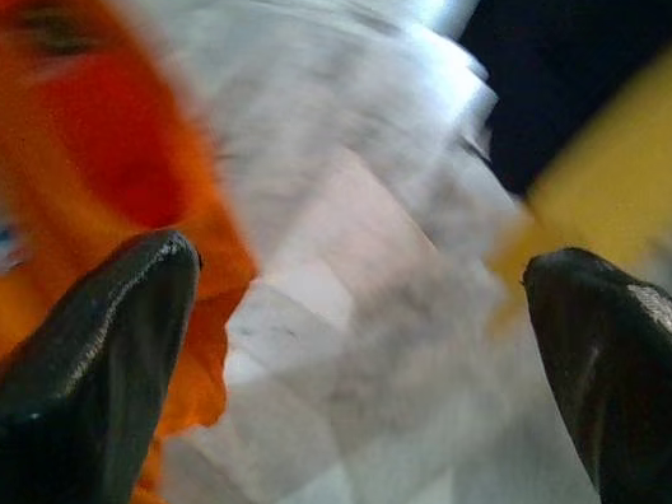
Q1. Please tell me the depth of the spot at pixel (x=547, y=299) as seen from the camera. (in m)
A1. approx. 0.092 m

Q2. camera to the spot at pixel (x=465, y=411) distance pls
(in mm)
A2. approx. 829 mm

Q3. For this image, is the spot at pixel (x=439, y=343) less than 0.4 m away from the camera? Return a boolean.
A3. false

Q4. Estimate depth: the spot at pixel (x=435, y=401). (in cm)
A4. approx. 83.0 cm

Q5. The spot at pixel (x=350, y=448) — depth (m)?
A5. approx. 0.775 m

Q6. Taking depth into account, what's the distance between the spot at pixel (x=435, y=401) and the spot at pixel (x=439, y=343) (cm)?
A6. approx. 10.0 cm

